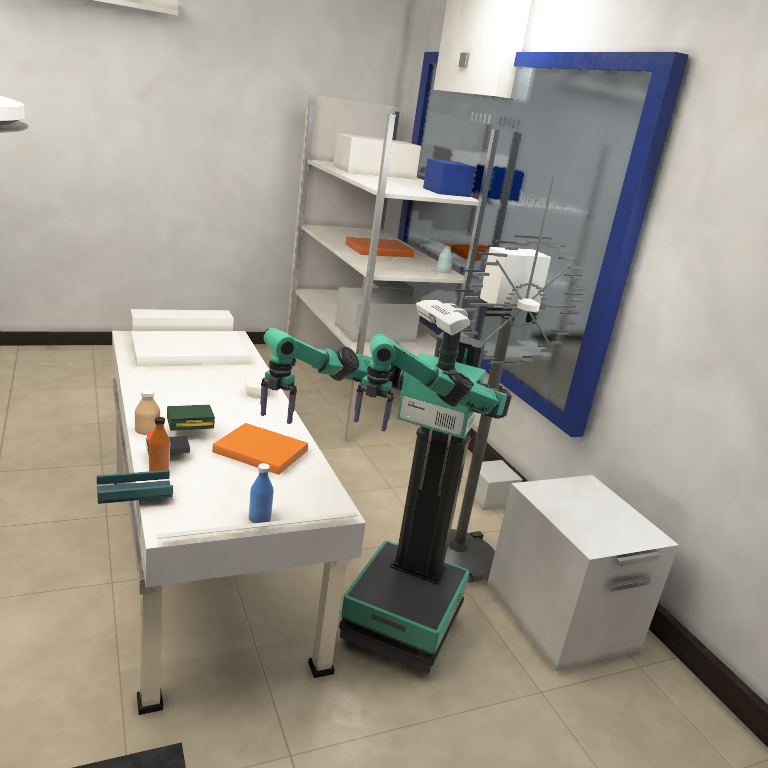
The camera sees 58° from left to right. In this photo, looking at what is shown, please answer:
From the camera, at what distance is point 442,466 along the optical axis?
2640mm

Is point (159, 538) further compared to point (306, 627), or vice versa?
point (306, 627)

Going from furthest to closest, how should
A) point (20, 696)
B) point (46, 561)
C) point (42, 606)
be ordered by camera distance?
point (46, 561) → point (42, 606) → point (20, 696)

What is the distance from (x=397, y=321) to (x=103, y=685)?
2.725 metres

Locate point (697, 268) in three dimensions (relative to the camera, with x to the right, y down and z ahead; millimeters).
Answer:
(1296, -477, 2855)

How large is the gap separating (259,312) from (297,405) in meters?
1.255

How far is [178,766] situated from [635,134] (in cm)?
296.3

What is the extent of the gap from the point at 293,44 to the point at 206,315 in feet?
8.239

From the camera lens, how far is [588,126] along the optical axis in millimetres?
3323

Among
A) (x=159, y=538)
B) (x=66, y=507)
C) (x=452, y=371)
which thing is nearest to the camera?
(x=159, y=538)

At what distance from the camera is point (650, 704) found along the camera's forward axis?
269.6 cm

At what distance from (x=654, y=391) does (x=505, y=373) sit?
1043 millimetres

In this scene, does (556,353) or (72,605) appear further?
(556,353)

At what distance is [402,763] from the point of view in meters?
2.304

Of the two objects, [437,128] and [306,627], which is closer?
[306,627]

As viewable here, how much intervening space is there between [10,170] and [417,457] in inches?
145.29

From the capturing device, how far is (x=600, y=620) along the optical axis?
2765 millimetres

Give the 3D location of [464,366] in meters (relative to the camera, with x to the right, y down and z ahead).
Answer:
(0.283, -0.061, 2.426)

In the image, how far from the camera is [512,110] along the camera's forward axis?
12.764 ft

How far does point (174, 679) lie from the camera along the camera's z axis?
2491mm

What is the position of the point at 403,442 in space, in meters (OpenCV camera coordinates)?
(0.126, 0.379, 4.476)

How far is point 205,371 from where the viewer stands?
3.202m

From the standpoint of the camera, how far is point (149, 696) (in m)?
2.330
